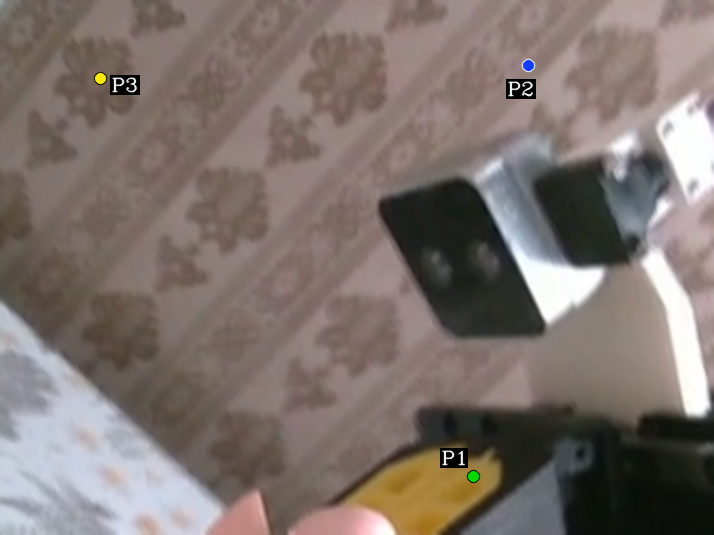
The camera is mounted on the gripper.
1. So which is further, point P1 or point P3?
point P3
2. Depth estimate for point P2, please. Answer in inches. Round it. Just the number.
28
